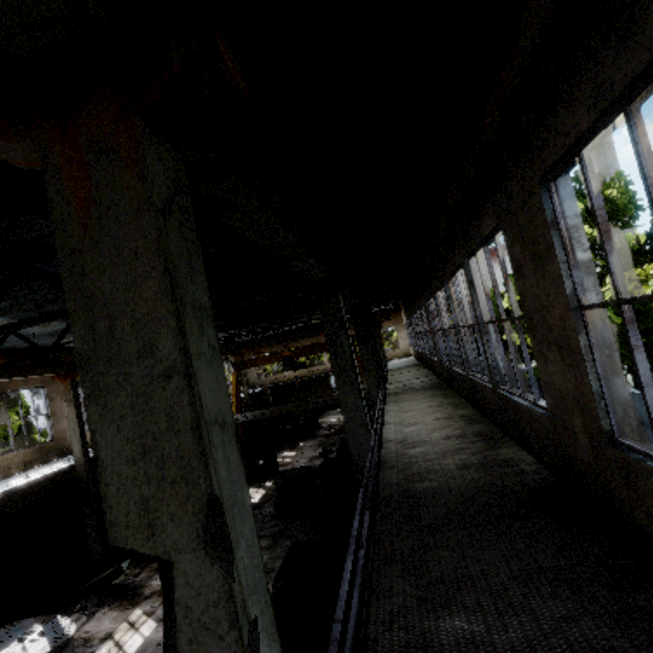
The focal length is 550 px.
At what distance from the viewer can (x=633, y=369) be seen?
77.3ft

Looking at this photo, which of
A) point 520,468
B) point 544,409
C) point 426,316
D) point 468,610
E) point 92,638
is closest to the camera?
point 468,610

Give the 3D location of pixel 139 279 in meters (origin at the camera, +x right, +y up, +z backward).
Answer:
(-0.76, 0.19, -2.18)

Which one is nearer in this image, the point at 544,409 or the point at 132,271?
the point at 132,271

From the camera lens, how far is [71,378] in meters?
22.5

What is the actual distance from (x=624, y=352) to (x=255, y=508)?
1659 centimetres

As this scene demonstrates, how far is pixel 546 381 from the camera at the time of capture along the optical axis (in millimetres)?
7259

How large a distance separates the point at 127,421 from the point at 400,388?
78.2ft

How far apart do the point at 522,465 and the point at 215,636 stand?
7.71 meters

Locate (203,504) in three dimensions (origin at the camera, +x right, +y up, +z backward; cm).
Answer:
(-48, -69, -213)

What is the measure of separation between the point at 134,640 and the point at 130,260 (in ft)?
51.5

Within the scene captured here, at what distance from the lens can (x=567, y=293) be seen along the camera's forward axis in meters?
5.65

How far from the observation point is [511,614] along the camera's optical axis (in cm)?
464

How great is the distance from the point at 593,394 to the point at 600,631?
2.17 metres

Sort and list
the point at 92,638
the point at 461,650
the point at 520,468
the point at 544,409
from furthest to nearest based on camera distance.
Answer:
the point at 92,638, the point at 520,468, the point at 544,409, the point at 461,650

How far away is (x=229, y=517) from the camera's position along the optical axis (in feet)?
7.38

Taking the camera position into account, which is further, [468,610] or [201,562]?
[468,610]

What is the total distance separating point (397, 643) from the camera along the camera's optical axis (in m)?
4.49

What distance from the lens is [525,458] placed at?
30.6ft

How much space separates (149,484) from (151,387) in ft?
1.25

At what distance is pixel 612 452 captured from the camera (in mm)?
5505

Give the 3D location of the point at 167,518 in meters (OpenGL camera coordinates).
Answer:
(-0.63, -0.75, -2.14)

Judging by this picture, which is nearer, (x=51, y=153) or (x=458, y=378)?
(x=51, y=153)
